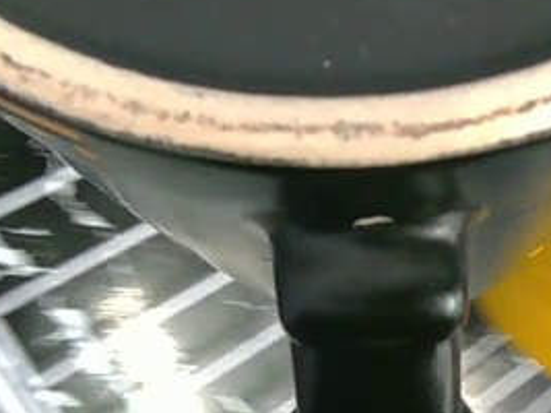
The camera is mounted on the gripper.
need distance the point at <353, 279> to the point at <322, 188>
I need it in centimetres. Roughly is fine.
My estimate is 1 centimetre.
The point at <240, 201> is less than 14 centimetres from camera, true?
yes
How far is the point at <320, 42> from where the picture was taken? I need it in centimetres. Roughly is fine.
6 centimetres.
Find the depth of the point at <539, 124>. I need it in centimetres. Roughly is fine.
Maybe 6 centimetres.
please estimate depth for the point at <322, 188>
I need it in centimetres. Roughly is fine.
That's 6 centimetres.
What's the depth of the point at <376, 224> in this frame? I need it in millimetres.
70 millimetres, roughly.
